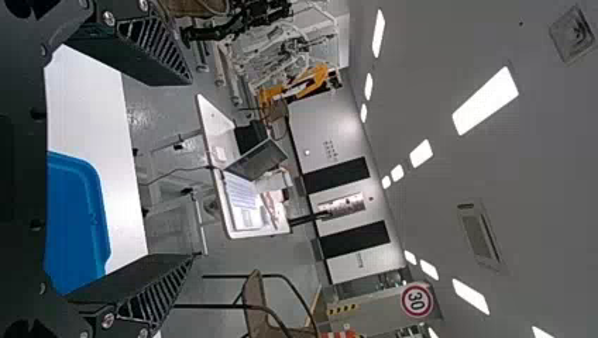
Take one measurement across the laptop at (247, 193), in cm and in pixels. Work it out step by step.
True span ~ 35.8 cm
Edges: (238, 230), (261, 142)
Apparent span = sqrt((261 - 238)**2 + (230 - 142)**2) = 91 px
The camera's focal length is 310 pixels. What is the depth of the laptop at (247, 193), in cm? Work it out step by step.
Depth = focal length * true span / apparent span = 310 * 35.8 / 91 = 122.0 cm
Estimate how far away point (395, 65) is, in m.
5.271
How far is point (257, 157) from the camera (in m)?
1.292
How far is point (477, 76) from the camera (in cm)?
294.8
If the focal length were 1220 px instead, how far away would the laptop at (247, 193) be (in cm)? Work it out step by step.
Depth = focal length * true span / apparent span = 1220 * 35.8 / 91 = 480.0 cm
